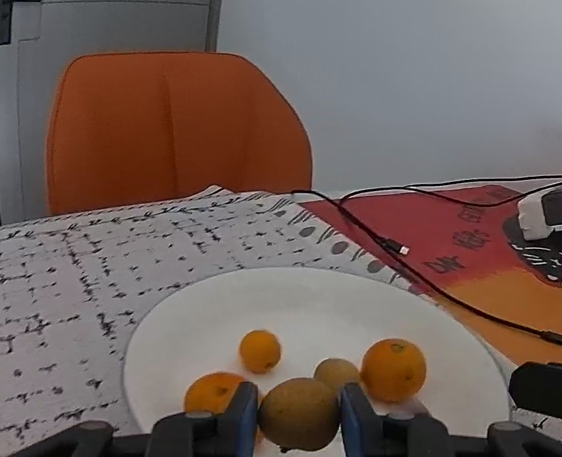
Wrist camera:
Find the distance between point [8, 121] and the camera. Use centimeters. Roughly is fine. roughly 141 centimeters
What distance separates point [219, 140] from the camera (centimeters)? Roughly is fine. roughly 84 centimeters
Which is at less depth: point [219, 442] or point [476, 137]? point [219, 442]
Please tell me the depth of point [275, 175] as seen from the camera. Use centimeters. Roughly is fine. roughly 85 centimeters
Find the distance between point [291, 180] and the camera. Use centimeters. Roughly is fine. roughly 86 centimeters
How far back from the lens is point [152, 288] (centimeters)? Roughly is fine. roughly 36 centimeters
